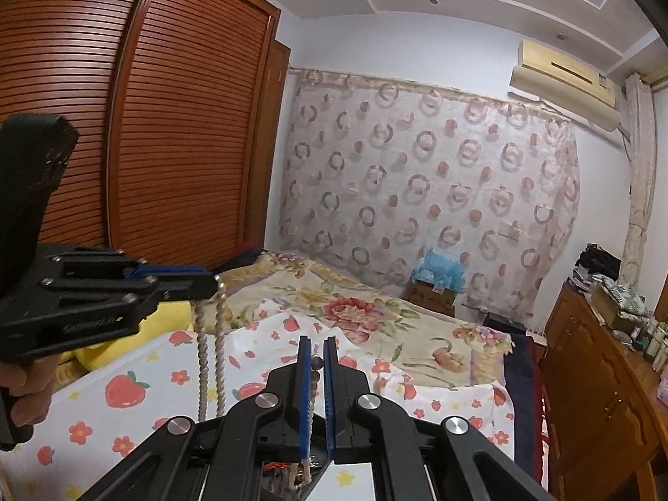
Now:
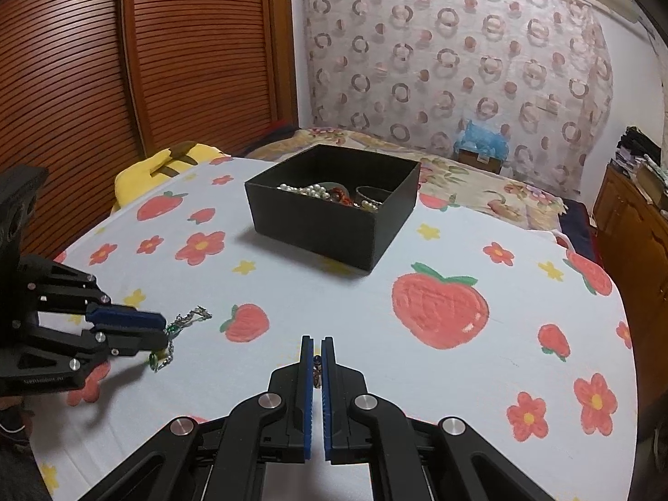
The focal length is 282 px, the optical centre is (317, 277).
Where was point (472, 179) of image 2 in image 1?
[422, 324]
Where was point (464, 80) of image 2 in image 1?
[431, 207]
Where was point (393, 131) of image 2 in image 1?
[354, 254]
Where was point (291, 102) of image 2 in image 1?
[262, 210]
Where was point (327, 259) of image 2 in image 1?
out of view
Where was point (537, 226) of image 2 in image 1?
[479, 376]
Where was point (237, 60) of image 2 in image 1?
[214, 177]
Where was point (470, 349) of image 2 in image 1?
out of view
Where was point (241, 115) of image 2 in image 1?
[208, 236]
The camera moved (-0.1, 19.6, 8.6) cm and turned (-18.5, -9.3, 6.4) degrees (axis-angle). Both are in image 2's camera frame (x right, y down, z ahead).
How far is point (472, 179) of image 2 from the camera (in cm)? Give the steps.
Same point in image 1: (422, 324)
Lens distortion: too large to triangulate
Depth by eye ≈ 103.1 cm
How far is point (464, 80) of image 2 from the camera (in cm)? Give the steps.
Same point in image 1: (431, 207)
Lens distortion: too large to triangulate
Depth by eye ≈ 136.0 cm
